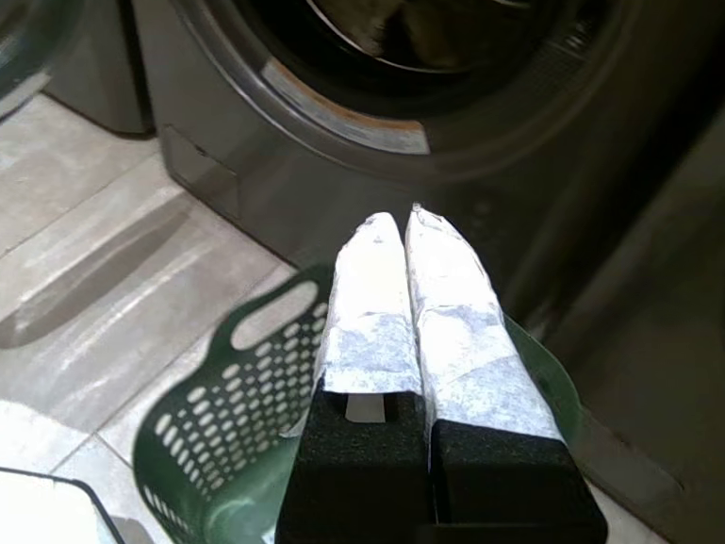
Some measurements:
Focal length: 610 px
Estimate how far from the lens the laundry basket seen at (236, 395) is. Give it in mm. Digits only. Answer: 637
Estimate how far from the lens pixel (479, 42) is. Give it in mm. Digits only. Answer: 623
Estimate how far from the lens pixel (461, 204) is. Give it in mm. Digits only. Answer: 663
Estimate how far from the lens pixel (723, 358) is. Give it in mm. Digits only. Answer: 584
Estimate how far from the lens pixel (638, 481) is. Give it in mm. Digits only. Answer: 783
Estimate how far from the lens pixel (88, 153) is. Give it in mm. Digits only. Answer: 1093
